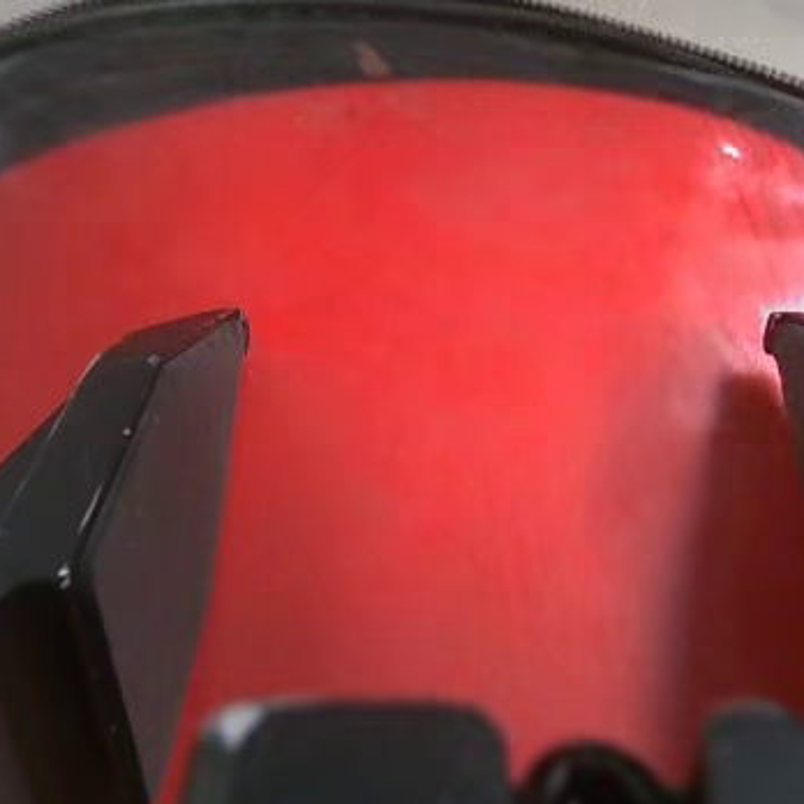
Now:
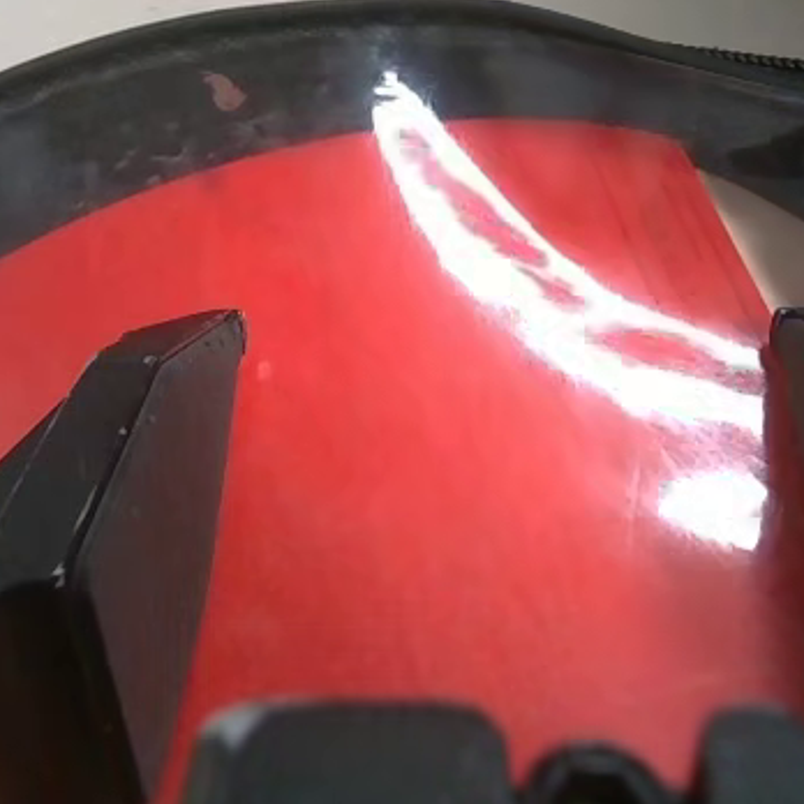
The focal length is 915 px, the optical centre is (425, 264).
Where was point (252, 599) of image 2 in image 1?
moved
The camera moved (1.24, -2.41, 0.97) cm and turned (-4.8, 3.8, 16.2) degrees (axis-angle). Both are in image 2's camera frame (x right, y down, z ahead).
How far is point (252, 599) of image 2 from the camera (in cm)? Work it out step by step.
Match in image 1: it moved, so can't triangulate
Estimated depth: about 9.3 cm
